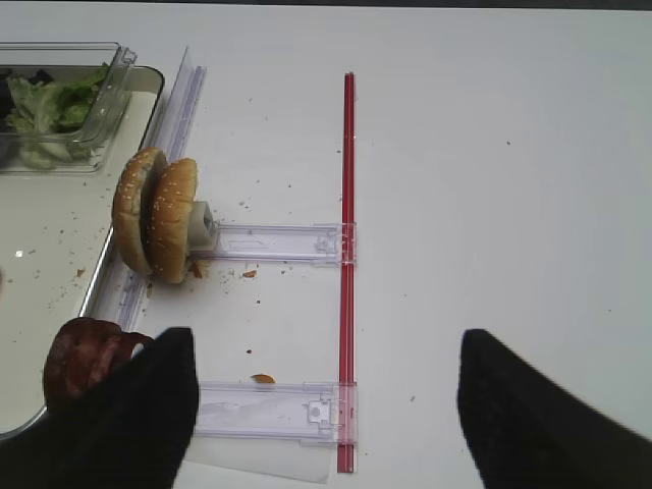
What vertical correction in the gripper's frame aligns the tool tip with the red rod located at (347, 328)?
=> 0.129 m down
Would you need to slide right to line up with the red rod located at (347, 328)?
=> Yes
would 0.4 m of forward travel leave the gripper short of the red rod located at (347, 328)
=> No
